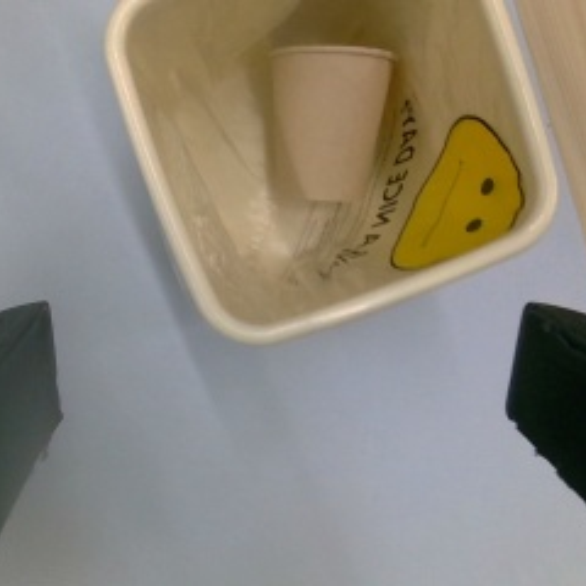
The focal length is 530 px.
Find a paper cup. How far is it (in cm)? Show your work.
Position in the image: (333, 79)
Edge pixels: (332, 47), (332, 201)
Span in the image = 201 − 47 = 154 px
True span ≈ 8.4 cm
Distance from the camera = focal length × true span ÷ span in the image = 530 × 8.4 ÷ 154 = 28.9 cm
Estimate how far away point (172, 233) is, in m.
0.21
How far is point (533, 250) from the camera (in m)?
0.37
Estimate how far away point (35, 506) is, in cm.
37.4
